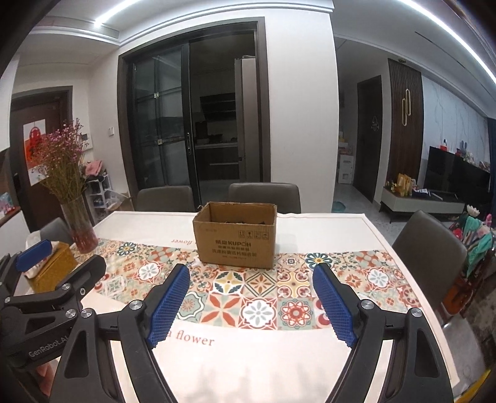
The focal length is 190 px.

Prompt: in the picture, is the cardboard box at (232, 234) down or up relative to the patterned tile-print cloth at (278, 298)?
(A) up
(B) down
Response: A

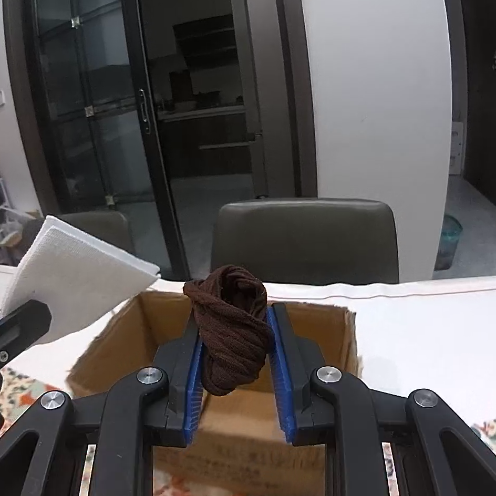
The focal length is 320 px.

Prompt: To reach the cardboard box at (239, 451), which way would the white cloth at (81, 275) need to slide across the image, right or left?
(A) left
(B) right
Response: B

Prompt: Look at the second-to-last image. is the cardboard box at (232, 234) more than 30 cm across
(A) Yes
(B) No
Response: B

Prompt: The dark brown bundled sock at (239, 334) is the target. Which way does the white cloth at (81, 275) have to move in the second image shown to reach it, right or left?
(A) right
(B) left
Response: A

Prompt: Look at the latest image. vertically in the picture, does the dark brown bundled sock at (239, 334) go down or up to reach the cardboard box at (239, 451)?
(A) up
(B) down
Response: B

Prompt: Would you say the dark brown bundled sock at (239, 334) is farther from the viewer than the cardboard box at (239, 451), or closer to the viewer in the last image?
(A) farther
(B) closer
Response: B

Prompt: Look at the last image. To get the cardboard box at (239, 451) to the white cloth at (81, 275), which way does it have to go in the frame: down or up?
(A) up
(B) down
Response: A

